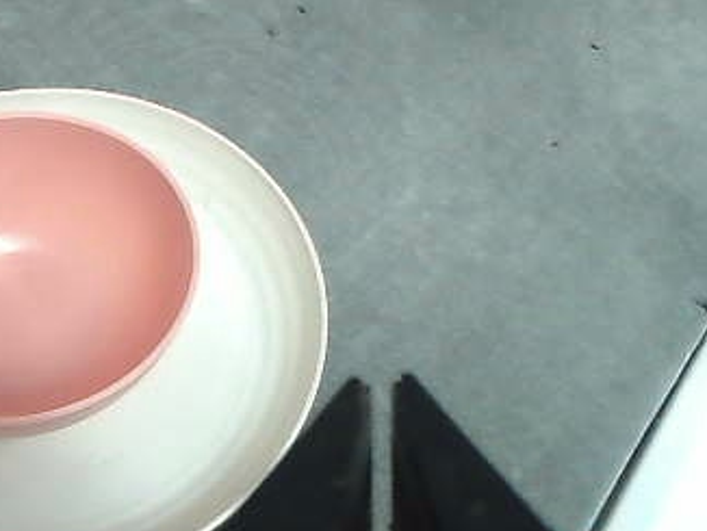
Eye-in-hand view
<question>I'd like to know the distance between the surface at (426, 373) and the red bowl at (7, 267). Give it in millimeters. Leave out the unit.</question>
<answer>173</answer>
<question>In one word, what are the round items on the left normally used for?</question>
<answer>Eating</answer>
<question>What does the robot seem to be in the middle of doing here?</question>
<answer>It seems to be handling or stacking dishes on a grey surface.</answer>
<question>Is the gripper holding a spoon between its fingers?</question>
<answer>No, there is no spoon between the gripper's fingers.</answer>
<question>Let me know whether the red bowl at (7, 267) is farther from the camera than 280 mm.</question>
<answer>Yes</answer>
